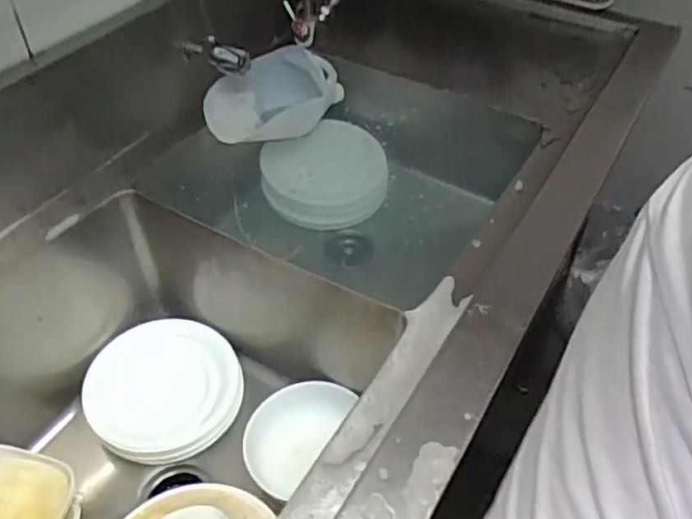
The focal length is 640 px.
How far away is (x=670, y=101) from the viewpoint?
1389 millimetres

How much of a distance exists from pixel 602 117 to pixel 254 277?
2.107ft

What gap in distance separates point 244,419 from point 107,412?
204mm

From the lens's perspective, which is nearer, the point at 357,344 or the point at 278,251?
the point at 357,344

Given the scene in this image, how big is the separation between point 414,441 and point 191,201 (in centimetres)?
57.9

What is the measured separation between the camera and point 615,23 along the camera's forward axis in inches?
52.43

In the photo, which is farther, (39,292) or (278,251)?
(278,251)

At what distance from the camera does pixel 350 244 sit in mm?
1141

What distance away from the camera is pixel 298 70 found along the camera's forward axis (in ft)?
3.729

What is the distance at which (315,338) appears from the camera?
3.176 feet

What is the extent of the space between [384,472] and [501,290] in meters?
0.351

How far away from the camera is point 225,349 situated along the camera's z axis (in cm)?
108.5

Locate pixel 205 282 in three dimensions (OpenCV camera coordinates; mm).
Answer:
(-211, 34, 976)

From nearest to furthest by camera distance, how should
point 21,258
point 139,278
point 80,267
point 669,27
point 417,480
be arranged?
point 417,480 → point 21,258 → point 80,267 → point 139,278 → point 669,27

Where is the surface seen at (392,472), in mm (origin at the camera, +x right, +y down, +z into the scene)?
(45, 206, 617)

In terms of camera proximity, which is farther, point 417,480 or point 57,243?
point 57,243

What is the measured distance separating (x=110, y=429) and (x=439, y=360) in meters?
0.545

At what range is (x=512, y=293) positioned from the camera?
0.880 meters

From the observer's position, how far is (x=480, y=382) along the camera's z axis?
0.692 meters

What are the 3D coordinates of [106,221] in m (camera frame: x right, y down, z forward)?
(-0.376, -0.059, 1.020)

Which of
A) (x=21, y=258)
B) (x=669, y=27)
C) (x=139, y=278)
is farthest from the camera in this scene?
(x=669, y=27)

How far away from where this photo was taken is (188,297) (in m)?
1.188

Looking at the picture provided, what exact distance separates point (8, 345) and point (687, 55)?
4.599 ft
